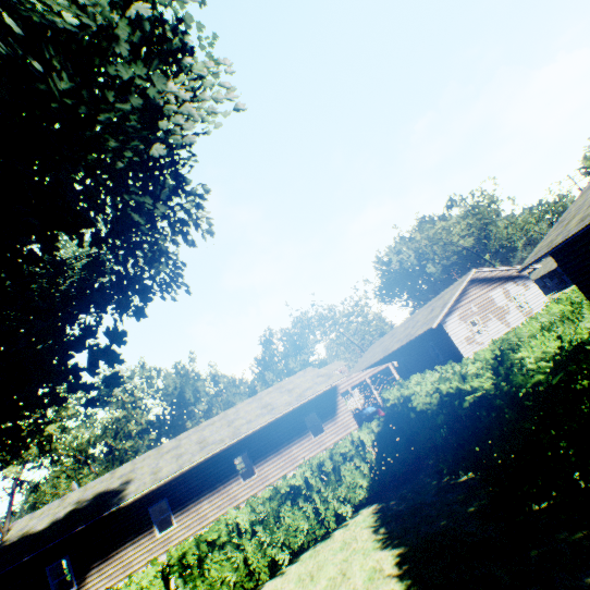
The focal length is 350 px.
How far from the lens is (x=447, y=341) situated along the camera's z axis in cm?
2507

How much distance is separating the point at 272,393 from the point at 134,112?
2279cm

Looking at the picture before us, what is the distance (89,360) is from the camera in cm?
1234

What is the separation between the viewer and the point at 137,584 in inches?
408

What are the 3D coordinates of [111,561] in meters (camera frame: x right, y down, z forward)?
(-9.48, 13.80, 18.51)

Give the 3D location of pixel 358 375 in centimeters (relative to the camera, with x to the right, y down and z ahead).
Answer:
(463, 577, 2501)

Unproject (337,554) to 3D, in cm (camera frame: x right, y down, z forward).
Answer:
(125, 747, 1006)

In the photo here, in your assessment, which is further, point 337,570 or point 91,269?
point 91,269

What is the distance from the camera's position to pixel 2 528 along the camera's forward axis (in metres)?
29.9

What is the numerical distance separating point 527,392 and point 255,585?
1135 cm

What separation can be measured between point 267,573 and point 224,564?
1.78 meters

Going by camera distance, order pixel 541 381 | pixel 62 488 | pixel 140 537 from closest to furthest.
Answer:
pixel 541 381, pixel 140 537, pixel 62 488

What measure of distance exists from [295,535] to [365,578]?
4.21 meters

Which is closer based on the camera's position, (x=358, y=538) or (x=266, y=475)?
(x=358, y=538)

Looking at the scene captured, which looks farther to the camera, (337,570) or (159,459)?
(159,459)

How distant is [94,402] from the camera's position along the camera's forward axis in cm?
1262

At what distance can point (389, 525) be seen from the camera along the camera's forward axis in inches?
393

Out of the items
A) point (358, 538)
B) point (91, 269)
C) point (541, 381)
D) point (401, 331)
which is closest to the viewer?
point (541, 381)

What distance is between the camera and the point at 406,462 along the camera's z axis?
43.1 ft

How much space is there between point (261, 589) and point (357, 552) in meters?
3.57

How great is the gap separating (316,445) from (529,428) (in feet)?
62.8

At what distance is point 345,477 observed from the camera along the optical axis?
12.5 m

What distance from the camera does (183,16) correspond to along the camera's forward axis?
1037 cm
